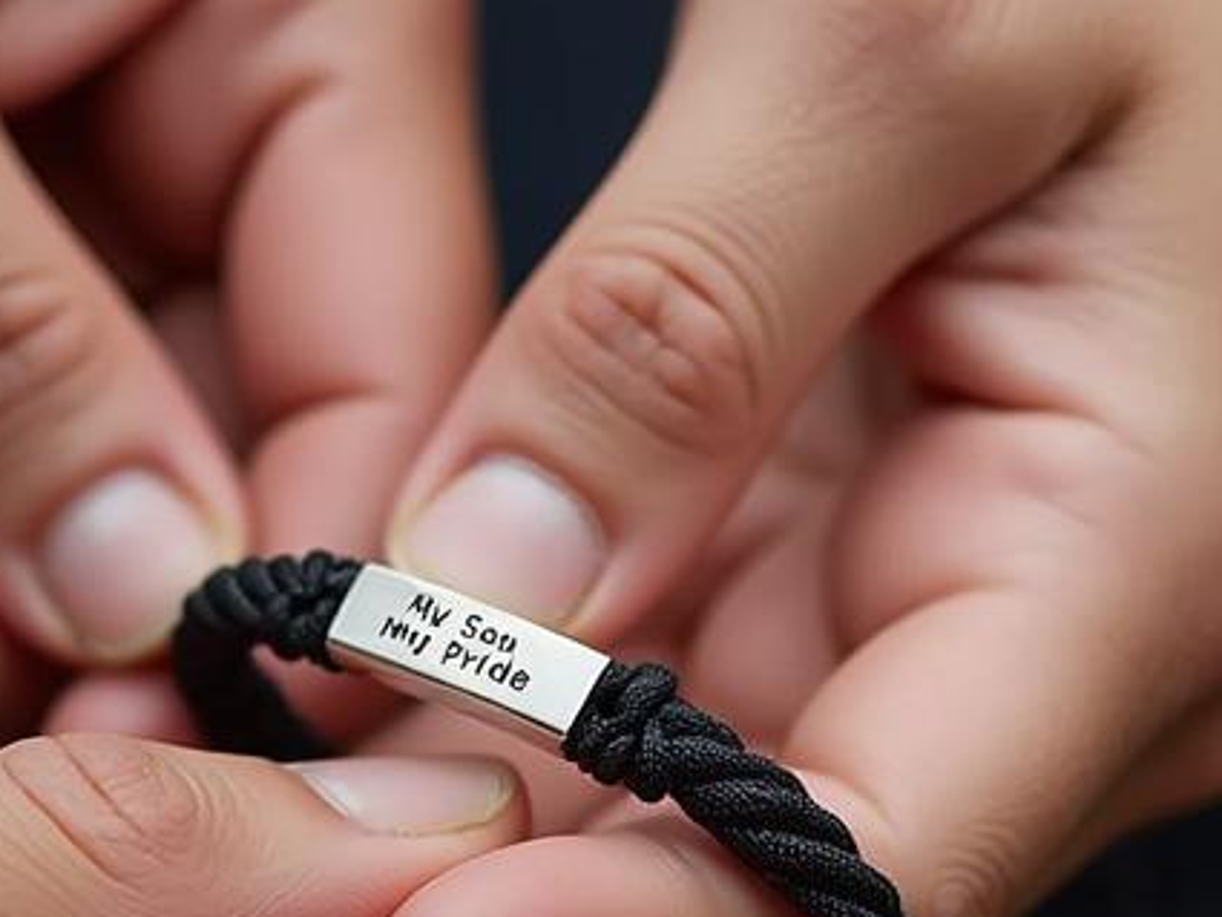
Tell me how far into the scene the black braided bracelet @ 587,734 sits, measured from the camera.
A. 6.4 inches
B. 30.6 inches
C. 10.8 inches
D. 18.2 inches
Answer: D.
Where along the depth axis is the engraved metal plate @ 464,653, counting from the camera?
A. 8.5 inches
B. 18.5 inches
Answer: B.
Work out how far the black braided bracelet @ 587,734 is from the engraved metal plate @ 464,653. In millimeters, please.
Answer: 16 millimeters
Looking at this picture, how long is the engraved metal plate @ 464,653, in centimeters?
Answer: 2.6 centimeters
